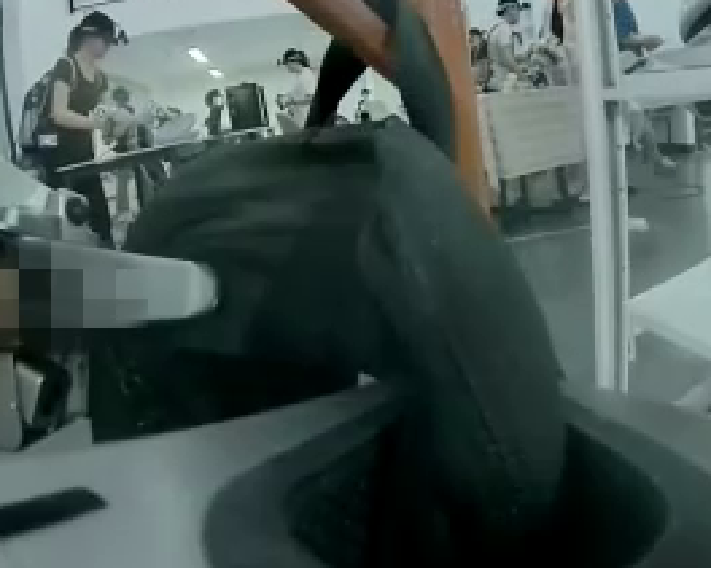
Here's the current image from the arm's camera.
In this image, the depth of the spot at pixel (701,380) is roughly 78.6 cm.
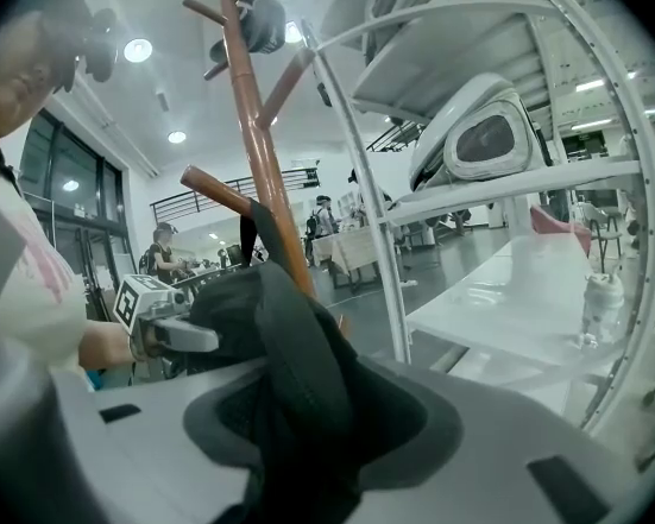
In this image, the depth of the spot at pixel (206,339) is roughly 16.6 cm.
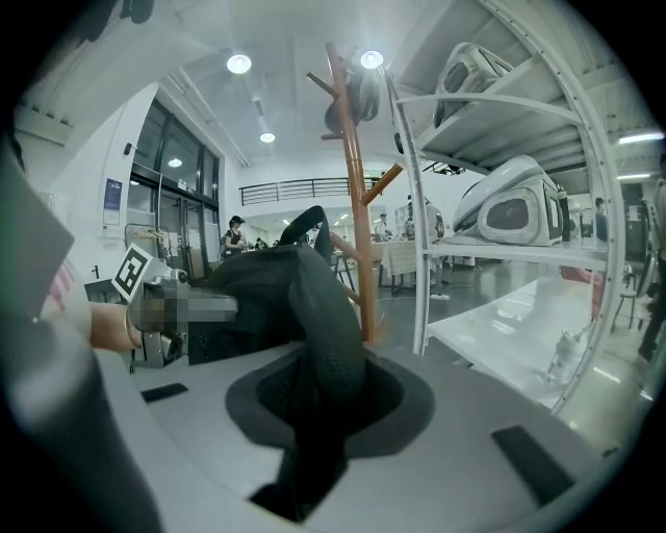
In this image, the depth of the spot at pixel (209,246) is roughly 404.0 cm.
